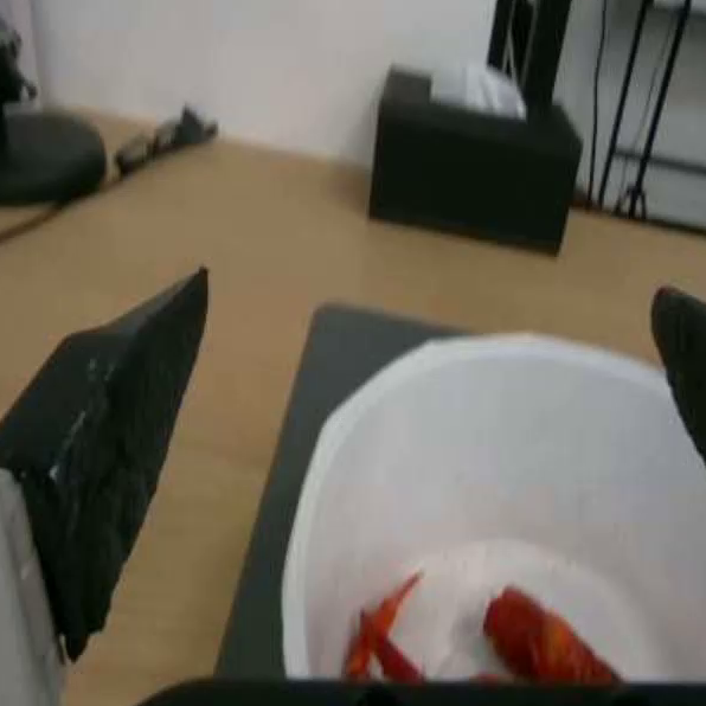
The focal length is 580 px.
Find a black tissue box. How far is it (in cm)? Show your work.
Pixel: (456, 169)
Edge pixels: (376, 141), (574, 180)
Size in the image = √((574 - 376)² + (180 - 141)²) = 202 px
Actual size ≈ 19.4 cm
Distance from the camera = focal length · actual size / size in the image = 580 · 19.4 / 202 = 55.7 cm
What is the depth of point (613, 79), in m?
2.684
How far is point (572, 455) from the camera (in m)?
0.287
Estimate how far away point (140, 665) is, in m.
0.250
